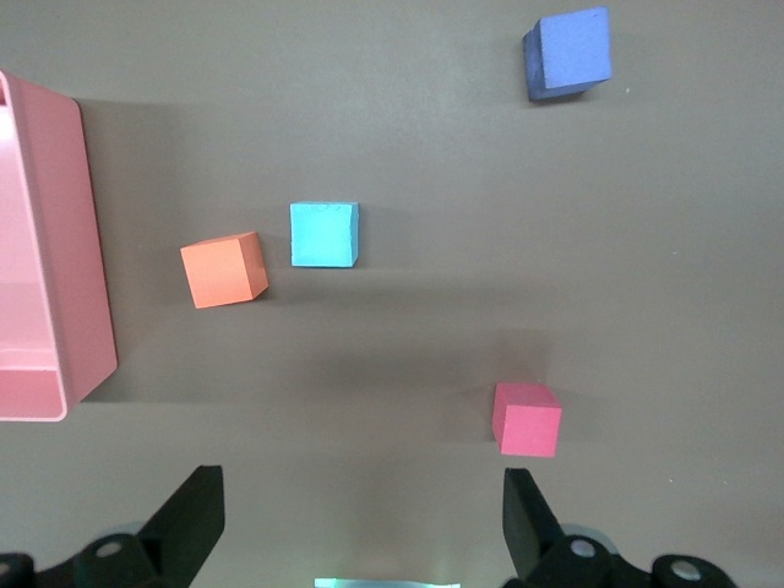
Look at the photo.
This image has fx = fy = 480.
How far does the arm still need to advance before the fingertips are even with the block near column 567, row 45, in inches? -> 10.7 in
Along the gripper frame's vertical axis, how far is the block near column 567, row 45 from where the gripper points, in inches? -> up: 10.3 in
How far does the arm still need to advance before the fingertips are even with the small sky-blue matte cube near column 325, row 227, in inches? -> 11.7 in
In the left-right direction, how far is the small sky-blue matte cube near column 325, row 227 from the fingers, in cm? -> left: 5.7 cm
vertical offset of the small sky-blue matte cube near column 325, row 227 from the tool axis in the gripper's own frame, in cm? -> up: 10.5 cm
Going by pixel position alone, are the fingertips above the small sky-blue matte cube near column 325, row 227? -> no
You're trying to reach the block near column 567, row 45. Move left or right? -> right
